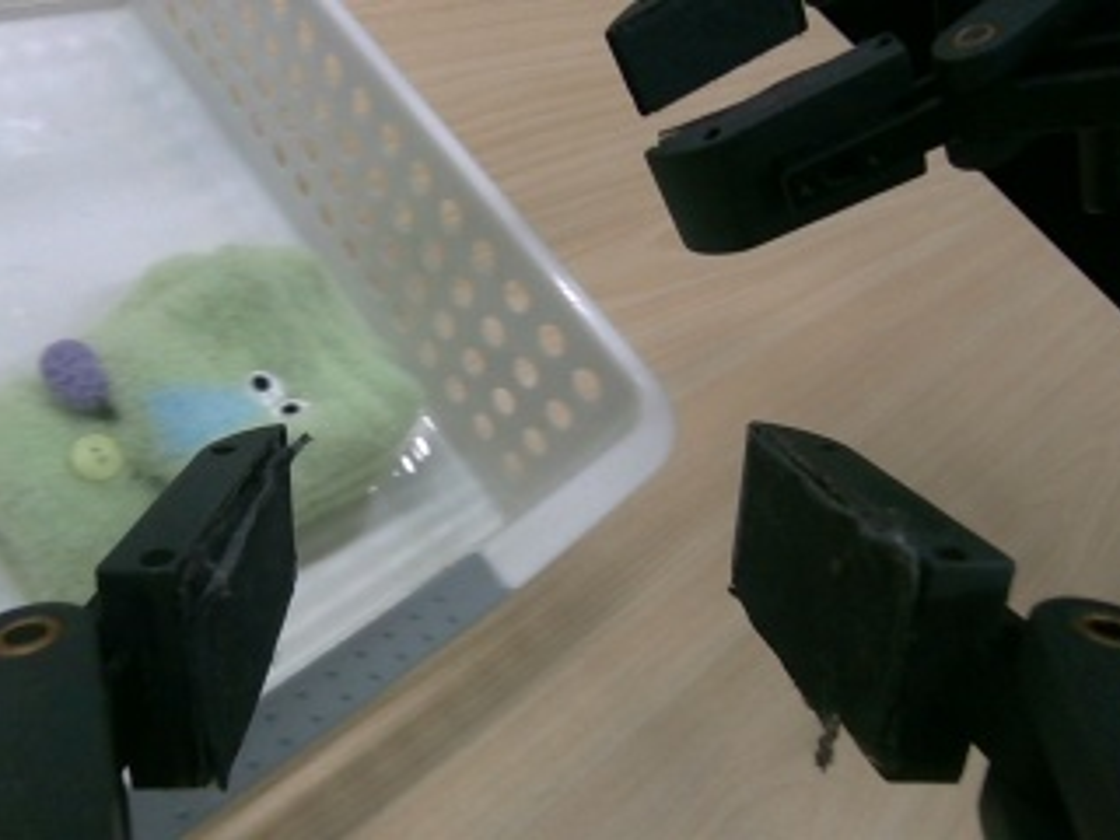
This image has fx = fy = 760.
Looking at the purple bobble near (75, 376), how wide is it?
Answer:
About 1.2 cm
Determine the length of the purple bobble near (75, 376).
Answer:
About 1.8 cm
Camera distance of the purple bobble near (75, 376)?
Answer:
About 17.6 cm
